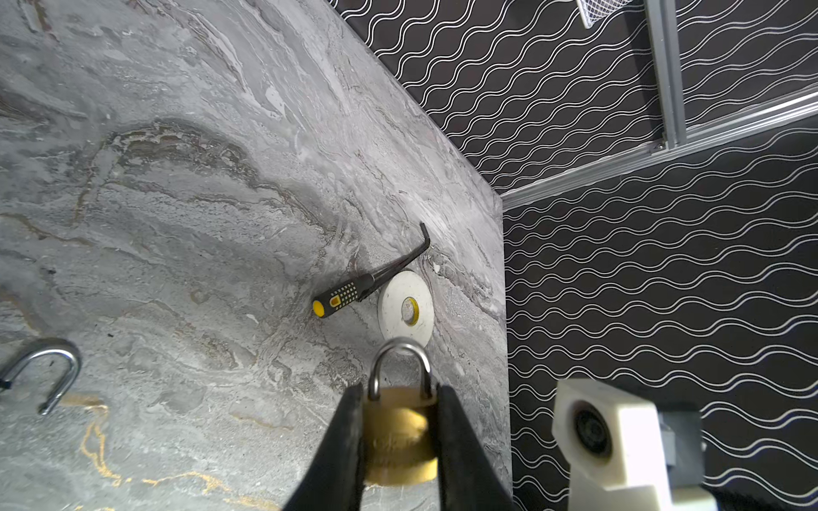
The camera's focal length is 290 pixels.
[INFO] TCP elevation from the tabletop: 23.9 cm
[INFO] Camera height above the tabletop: 31.1 cm
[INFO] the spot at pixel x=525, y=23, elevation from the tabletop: 22.2 cm
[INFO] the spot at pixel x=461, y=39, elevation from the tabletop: 12.2 cm
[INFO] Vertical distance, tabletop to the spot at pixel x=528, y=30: 22.3 cm
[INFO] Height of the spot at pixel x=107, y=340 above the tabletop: 0.0 cm
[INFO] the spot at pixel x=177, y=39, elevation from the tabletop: 0.0 cm
